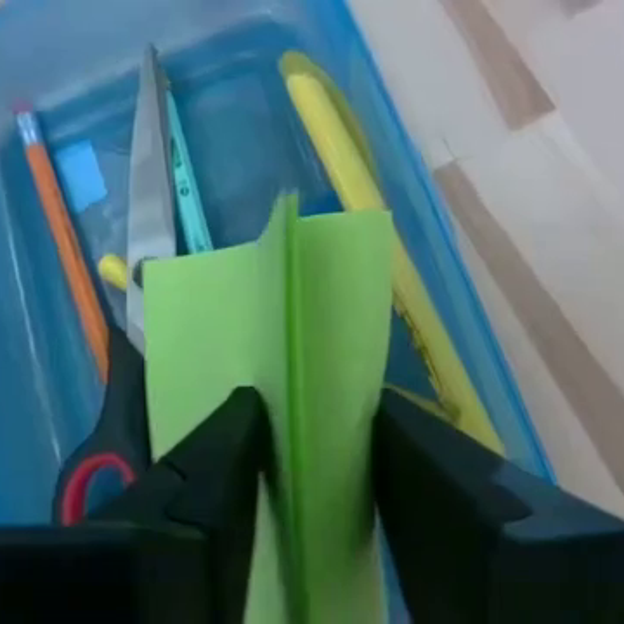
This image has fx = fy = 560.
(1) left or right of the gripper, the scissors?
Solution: Left
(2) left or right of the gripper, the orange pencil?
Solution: Left
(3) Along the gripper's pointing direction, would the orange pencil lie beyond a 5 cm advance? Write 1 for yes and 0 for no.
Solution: 1
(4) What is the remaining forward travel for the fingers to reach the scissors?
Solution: Around 3.9 cm
